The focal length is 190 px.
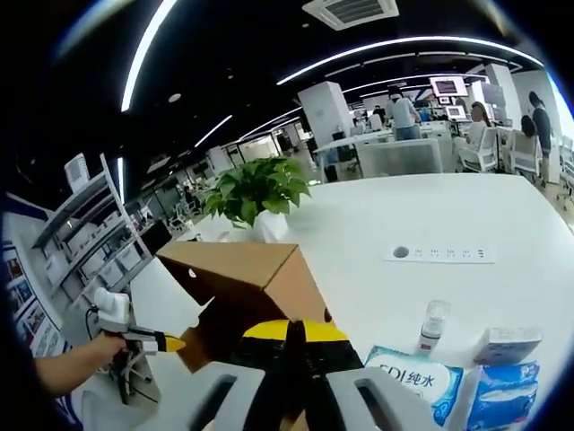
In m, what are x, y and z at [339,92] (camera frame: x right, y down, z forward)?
(1.286, -4.147, 4.414)

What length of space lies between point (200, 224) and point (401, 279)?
5.144 feet

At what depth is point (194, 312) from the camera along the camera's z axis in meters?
0.48

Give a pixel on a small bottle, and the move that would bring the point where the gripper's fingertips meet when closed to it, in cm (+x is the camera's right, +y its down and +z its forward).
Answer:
[433, 325], offset (14.0, 4.8, 2.1)

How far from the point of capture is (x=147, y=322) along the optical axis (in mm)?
500

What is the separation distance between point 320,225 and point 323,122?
5.10 m

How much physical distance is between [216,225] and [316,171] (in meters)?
4.07

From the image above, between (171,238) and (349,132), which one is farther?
(349,132)

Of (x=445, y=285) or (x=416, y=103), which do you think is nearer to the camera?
(x=445, y=285)

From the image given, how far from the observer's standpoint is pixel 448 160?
1.91m

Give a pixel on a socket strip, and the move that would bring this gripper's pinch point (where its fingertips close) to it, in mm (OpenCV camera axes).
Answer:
(440, 254), offset (319, -3, 212)

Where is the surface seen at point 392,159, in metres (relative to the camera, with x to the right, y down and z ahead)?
(0.521, -0.391, 0.880)

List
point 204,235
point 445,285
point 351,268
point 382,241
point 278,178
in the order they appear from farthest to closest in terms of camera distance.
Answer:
point 204,235 > point 278,178 > point 382,241 > point 351,268 > point 445,285

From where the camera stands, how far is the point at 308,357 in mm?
69

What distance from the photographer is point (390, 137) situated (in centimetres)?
249.3

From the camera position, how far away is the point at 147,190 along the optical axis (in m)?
4.80

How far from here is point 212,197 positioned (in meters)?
0.61

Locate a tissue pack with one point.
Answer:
(414, 377)

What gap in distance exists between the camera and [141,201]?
467.6 cm

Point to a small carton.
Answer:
(508, 345)

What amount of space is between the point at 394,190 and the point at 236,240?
0.73m

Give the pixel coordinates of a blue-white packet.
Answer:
(498, 386)
